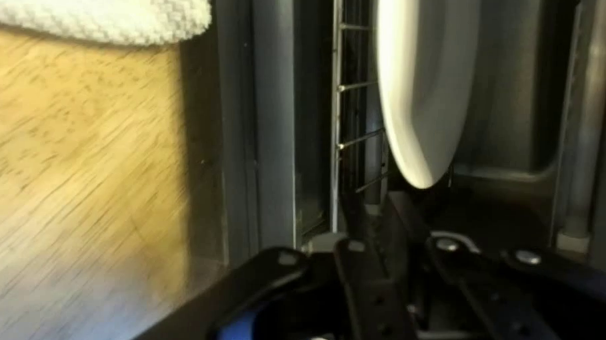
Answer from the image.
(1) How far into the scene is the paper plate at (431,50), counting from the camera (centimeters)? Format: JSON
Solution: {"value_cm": 27.5}
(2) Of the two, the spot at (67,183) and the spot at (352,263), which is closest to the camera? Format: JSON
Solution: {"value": "spot at (352,263)"}
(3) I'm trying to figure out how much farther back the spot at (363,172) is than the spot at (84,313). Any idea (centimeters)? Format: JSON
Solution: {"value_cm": 14.0}
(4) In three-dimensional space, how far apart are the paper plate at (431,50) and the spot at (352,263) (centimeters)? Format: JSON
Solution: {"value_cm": 19.0}
